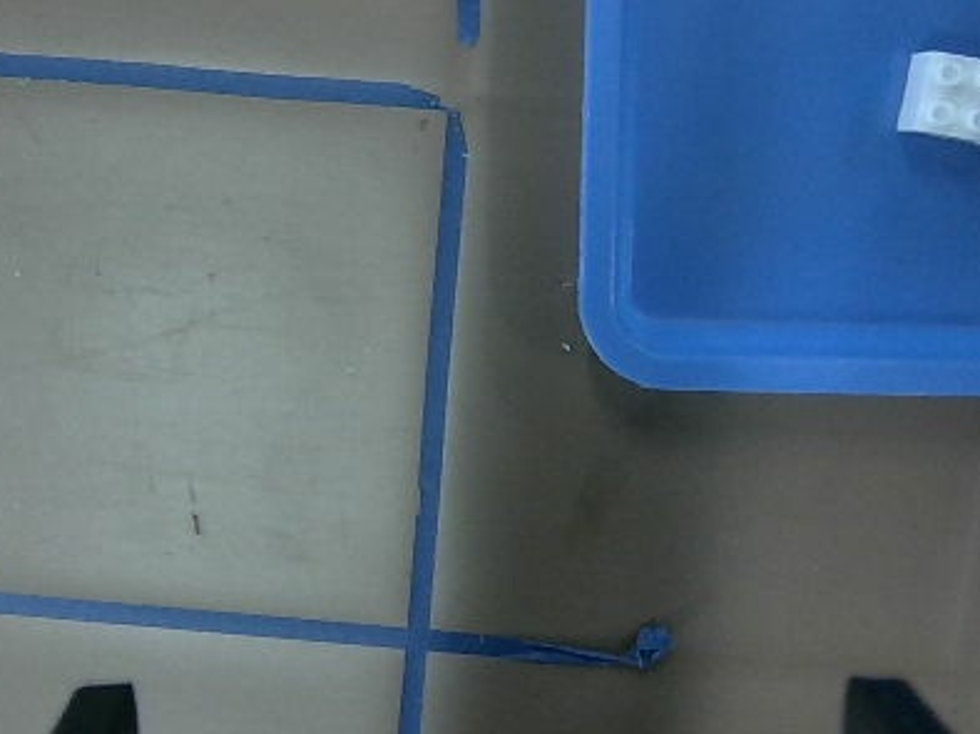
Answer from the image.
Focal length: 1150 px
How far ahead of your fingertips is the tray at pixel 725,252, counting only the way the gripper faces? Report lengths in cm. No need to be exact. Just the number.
34

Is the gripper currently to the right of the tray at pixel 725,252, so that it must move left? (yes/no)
No

